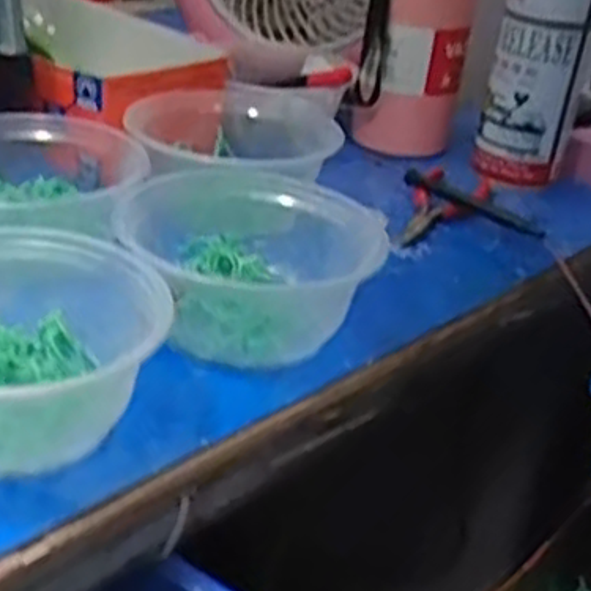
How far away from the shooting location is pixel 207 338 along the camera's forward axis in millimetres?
480

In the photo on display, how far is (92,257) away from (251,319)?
0.089 m

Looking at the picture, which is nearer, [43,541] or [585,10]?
[43,541]

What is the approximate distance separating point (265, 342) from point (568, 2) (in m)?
0.338

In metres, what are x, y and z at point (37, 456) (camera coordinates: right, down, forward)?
(-0.106, 0.066, 0.391)

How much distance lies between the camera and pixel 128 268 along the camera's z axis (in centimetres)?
43.2

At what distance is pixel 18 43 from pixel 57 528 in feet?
1.040

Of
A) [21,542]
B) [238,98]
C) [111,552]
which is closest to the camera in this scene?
[21,542]

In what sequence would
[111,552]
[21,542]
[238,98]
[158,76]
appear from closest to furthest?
[21,542] < [111,552] < [158,76] < [238,98]

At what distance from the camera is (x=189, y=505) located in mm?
432

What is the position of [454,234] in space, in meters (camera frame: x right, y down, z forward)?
(0.103, -0.040, 0.650)

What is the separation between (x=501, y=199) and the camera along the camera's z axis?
2.359 ft

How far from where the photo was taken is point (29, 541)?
0.365m

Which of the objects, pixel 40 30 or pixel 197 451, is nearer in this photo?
pixel 197 451

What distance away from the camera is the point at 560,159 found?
720mm

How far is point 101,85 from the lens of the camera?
2.014 feet

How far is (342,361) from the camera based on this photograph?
49.7cm

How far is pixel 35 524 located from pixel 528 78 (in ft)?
1.558

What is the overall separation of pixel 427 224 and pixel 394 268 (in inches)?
2.64

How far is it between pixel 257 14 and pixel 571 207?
0.295m

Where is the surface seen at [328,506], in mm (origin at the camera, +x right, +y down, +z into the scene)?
(41, 266, 1227)

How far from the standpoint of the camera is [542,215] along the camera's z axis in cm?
70.4
